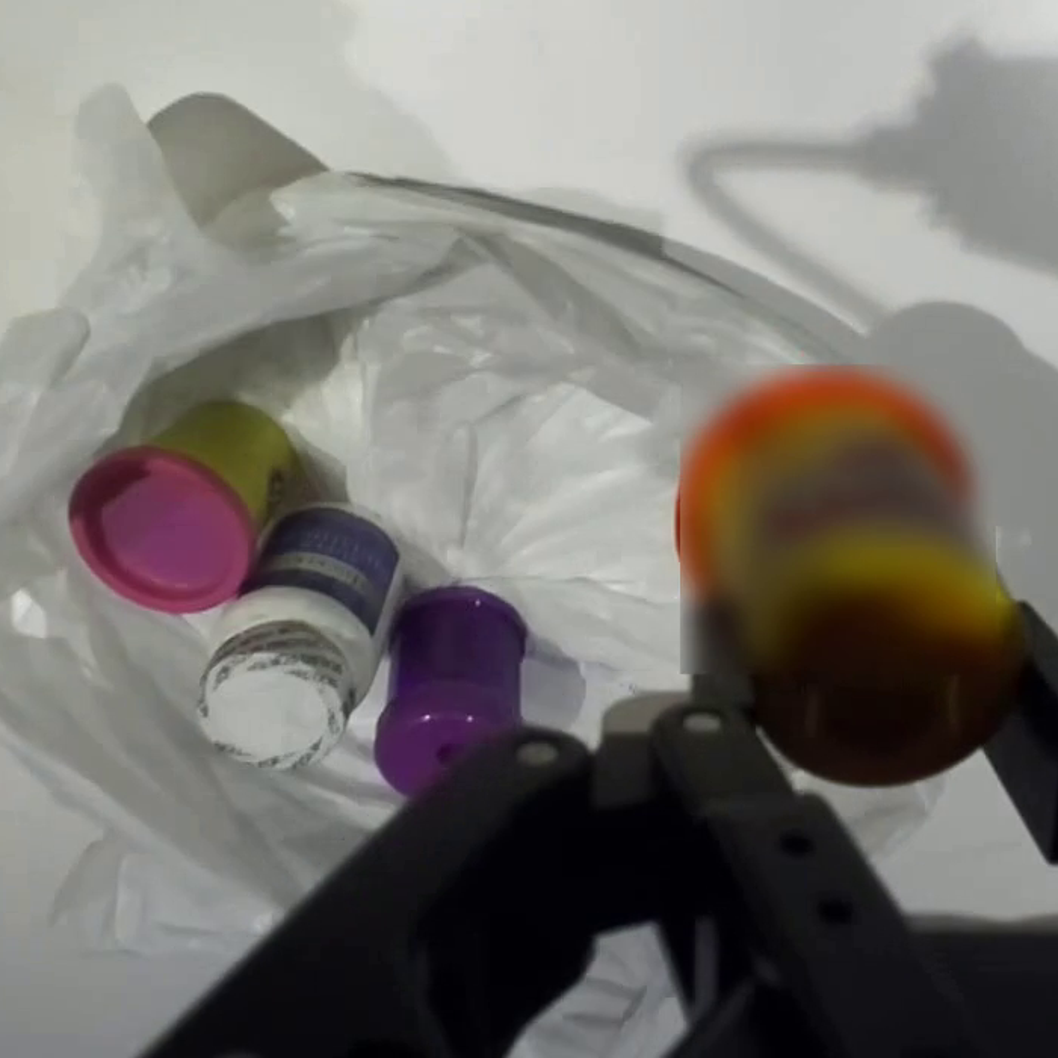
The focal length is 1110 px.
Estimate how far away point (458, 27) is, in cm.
29.1
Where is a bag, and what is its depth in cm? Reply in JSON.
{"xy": [487, 349], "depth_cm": 30.7}
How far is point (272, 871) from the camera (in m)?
0.36
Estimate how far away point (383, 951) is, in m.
0.09
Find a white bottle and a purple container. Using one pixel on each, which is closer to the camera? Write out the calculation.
White bottle: at (306, 621), depth ≈ 30.4 cm
Purple container: at (460, 629), depth ≈ 35.5 cm
Comparison: 30.4 < 35.5
Answer: white bottle
